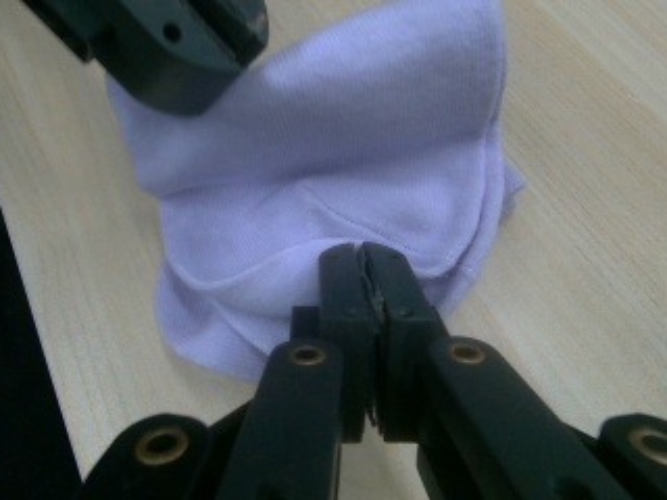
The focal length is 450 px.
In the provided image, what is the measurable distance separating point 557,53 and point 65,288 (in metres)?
0.172

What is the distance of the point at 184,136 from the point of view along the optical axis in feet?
0.327

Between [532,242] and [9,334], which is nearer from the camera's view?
[532,242]

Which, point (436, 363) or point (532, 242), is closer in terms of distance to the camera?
point (436, 363)

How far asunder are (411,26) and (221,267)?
6.6 centimetres

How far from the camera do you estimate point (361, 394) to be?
69mm

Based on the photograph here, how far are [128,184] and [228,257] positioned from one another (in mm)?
59

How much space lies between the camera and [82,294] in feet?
0.415

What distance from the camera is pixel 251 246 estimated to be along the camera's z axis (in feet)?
0.336

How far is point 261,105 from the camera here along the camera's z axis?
0.095m

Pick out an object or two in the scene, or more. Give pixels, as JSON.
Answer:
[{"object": "cloth", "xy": [344, 146]}]

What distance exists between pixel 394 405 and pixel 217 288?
1.89 inches

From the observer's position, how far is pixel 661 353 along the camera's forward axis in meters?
0.117

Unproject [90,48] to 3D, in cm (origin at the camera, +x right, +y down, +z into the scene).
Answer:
(-4.2, -3.5, 7.6)

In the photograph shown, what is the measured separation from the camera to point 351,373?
69 millimetres

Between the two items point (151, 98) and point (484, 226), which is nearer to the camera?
point (151, 98)

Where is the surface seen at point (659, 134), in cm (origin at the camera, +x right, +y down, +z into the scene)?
(9.9, -3.5, 14.0)

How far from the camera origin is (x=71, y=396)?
0.381 feet
